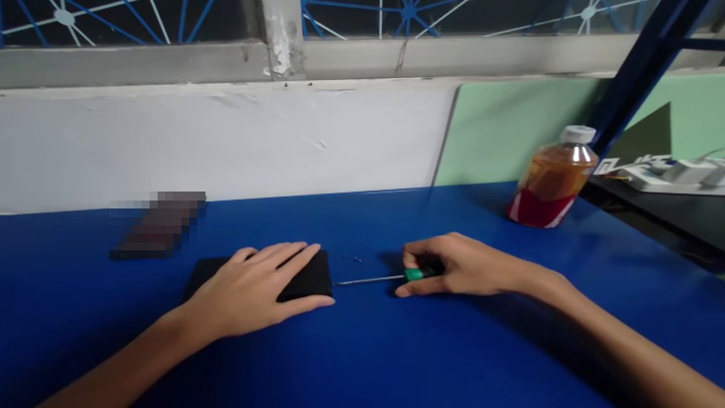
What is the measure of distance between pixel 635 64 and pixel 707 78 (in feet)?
0.90

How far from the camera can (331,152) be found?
47.7cm

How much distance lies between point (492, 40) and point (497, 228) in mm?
407

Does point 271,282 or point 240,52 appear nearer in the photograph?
point 271,282

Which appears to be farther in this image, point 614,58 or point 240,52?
point 614,58

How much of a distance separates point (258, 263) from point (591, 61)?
671 mm

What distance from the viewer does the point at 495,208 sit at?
0.54 metres

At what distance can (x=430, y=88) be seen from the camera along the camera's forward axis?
1.431 ft

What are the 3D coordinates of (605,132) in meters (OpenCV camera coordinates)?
(0.380, -0.154, 0.522)

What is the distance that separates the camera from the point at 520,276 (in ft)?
0.96

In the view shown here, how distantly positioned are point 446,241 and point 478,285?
56 millimetres

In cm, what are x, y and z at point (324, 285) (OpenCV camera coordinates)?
(-4.3, 11.2, 34.2)

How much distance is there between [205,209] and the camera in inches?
19.55

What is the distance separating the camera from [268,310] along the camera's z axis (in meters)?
0.30

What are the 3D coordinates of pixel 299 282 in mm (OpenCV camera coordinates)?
(-67, 105, 328)

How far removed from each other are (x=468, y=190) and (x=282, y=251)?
364 mm

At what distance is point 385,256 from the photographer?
0.40 meters

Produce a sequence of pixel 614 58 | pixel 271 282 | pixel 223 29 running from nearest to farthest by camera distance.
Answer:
pixel 271 282, pixel 223 29, pixel 614 58

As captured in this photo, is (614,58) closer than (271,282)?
No

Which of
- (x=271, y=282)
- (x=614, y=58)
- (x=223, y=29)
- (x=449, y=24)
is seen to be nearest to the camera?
(x=271, y=282)

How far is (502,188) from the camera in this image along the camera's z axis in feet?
1.94

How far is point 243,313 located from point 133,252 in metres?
0.23

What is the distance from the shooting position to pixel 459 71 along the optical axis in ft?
1.64
